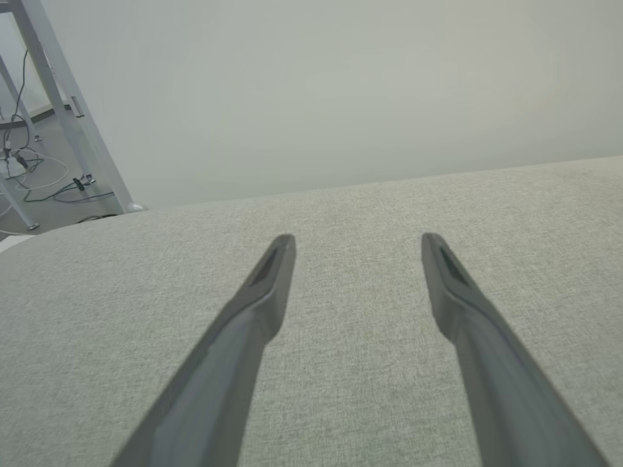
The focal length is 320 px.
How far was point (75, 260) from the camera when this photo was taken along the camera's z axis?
0.33 metres

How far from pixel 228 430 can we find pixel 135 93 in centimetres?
62.5

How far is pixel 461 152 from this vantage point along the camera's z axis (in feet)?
1.95

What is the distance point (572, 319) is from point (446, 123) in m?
0.47

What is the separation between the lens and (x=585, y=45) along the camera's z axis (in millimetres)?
473

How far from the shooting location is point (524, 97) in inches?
20.82

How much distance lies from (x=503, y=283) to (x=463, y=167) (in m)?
0.46

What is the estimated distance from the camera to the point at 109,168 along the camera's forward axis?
641 mm

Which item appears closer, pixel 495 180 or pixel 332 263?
pixel 332 263

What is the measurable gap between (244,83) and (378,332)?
48.3 centimetres

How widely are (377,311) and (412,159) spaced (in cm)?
46.7

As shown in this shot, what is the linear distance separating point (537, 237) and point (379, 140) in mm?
385

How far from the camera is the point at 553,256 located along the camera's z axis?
23.1 centimetres

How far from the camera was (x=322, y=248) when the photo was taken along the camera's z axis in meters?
0.28

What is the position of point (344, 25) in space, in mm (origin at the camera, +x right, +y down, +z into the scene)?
(52, -326, 476)

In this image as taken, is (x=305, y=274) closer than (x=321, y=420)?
No

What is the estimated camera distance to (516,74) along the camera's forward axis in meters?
0.51

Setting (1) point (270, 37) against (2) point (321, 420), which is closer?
(2) point (321, 420)

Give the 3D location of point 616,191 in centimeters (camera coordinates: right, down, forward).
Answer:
(33.1, -4.6, 30.2)

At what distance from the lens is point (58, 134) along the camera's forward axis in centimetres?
220.3

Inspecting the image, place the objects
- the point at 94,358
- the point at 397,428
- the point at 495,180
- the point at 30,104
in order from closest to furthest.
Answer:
the point at 397,428 → the point at 94,358 → the point at 495,180 → the point at 30,104

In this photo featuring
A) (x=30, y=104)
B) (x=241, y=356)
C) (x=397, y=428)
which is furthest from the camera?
(x=30, y=104)

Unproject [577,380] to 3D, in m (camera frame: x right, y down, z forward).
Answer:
(0.147, 0.082, 0.158)
